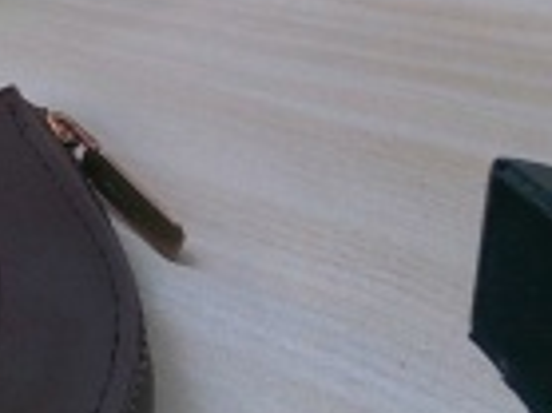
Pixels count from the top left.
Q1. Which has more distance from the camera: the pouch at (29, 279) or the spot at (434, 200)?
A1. The spot at (434, 200)

